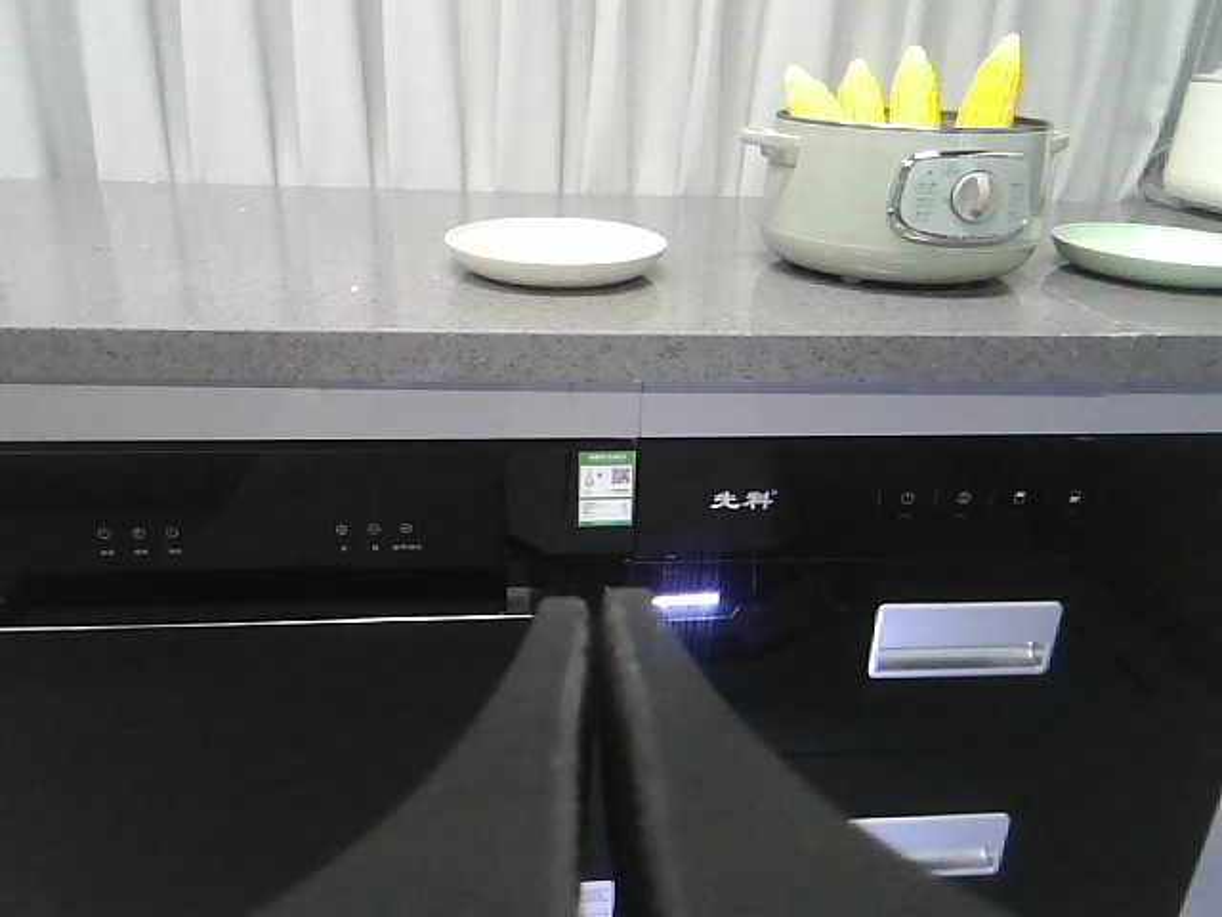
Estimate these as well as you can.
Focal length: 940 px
Q1. what depth is the corn at x=995, y=90 at
No need to be exact.
A1. 87 centimetres

Q2. Let's figure out how wide the pot at x=867, y=201 is. No need to be exact.
A2. 12 centimetres

Q3. How far is the cream plate at x=537, y=237 from me, looking through this camera? No need to be exact.
A3. 90 centimetres

Q4. Tell me the distance from the viewpoint to the pot at x=867, y=201. No need to be exact.
A4. 78 centimetres

